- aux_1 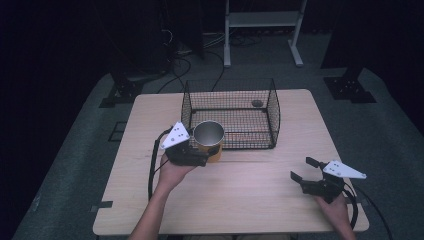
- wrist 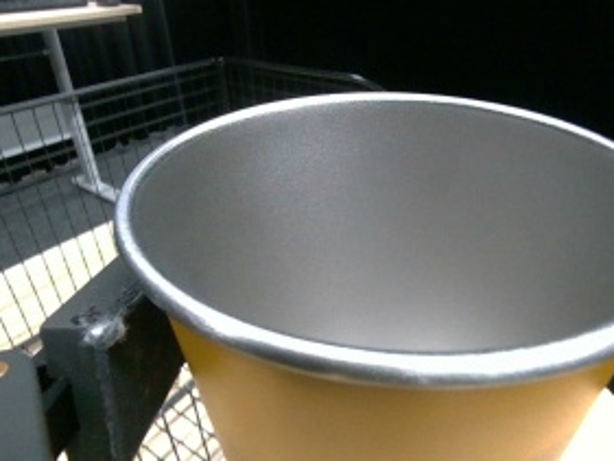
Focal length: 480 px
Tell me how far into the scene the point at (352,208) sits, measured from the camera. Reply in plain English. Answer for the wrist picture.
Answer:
Measured from the camera, the point at (352,208) is 10.0 centimeters away.
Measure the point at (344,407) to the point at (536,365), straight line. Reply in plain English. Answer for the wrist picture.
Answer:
A string stretched from the point at (344,407) to the point at (536,365) would measure 1.8 centimeters.
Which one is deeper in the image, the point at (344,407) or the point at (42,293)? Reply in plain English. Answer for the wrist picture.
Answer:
Checking the point at (42,293) against the point at (344,407), the farther from the camera turns out to be the point at (42,293).
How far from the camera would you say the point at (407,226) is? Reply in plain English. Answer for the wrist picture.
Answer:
From where the picture was taken, the point at (407,226) is about 10.1 centimeters away.
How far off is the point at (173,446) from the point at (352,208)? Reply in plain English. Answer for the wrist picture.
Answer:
The distance from the point at (352,208) to the point at (173,446) is 22.4 centimeters.
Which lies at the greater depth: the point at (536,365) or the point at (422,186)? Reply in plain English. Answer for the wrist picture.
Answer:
Out of the point at (536,365) and the point at (422,186), the one further from the camera is the point at (422,186).
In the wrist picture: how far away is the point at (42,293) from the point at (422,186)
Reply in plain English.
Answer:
Going straight from the point at (422,186) to the point at (42,293) covers 39.6 centimeters.
